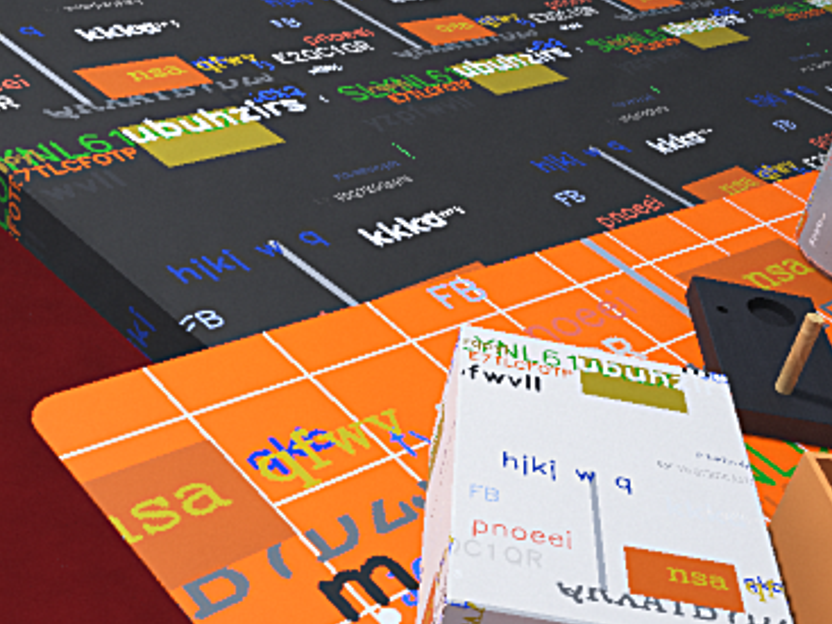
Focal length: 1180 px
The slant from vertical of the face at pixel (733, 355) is 90 deg.
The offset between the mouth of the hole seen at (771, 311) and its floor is 0.2 inches.
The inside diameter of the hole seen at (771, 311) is 0.8 inches.
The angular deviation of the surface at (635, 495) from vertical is 90 deg.
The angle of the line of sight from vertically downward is 57 deg.
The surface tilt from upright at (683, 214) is 88 deg.
